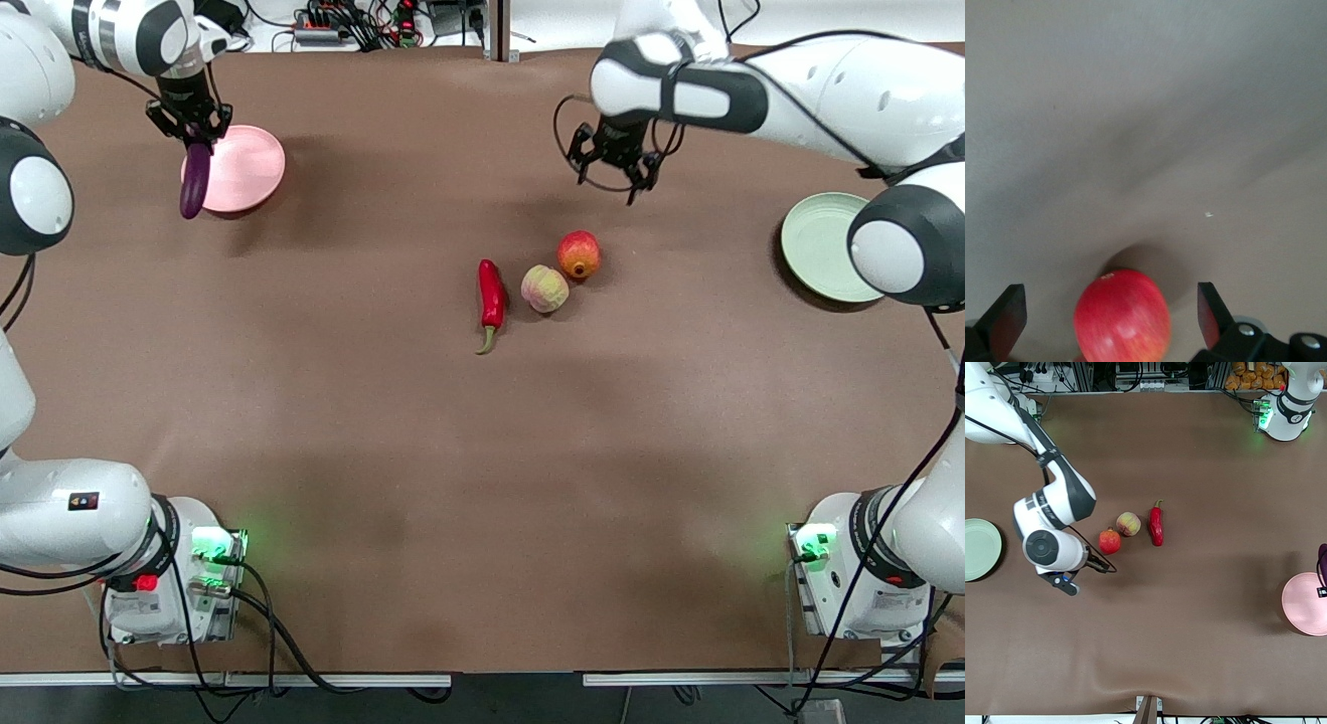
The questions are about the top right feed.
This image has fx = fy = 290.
Input: Give the straight-line distance between the pomegranate at <1122, 316> and the tool tip.
Output: 7.3 cm
